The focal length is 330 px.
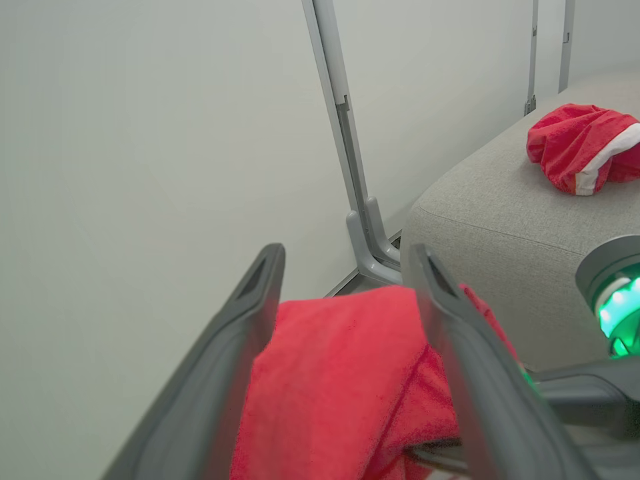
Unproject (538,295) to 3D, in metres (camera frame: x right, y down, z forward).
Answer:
(0.291, 0.074, 0.406)

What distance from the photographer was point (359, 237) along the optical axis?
0.849 m

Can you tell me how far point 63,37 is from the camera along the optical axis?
1.333ft

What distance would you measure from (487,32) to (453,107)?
30.9 cm

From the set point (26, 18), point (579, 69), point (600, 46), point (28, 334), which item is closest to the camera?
point (26, 18)

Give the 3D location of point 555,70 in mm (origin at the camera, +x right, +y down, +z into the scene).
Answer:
(1012, -735, 1259)

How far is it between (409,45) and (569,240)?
2.165 feet

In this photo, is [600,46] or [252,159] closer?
[252,159]

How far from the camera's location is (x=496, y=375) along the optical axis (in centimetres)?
5.9

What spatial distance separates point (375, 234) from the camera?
0.895 metres

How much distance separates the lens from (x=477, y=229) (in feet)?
1.545

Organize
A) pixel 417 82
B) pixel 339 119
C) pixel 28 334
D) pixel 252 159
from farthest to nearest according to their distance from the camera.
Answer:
pixel 417 82 → pixel 339 119 → pixel 252 159 → pixel 28 334

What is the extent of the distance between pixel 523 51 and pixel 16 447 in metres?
1.822

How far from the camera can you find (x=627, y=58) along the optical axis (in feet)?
3.262

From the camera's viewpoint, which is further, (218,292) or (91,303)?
(218,292)

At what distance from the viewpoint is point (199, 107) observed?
527 millimetres

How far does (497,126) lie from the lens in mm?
1236

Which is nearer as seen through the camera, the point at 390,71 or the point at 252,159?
the point at 252,159

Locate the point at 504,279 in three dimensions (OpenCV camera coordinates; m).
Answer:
(0.263, 0.056, 0.440)

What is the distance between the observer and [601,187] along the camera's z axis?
406 millimetres

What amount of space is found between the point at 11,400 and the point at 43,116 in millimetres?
381

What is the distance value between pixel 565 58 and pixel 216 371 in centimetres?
170.8

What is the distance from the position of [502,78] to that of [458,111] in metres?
0.339
